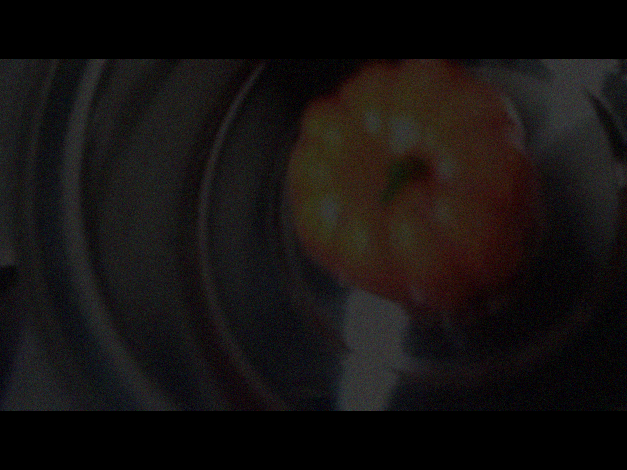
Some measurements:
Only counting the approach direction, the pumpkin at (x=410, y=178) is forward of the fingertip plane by 12.1 cm.
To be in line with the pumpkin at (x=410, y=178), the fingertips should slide 2.3 cm to the right.
